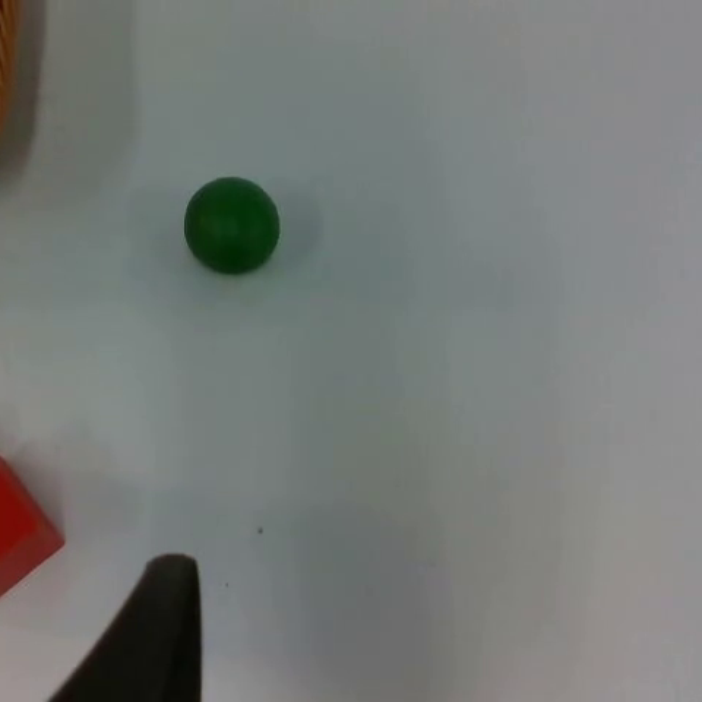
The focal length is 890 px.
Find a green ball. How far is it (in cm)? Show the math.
Pixel: (231, 218)
Opposite edges: (231, 177), (231, 274)
Apparent size = 274 - 177 = 97 px
Real size ~ 4.3 cm
Depth = focal length * real size / apparent size = 890 * 4.3 / 97 = 39.5 cm
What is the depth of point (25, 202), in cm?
44.3
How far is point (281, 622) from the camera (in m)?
0.373
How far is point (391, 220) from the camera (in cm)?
43.6
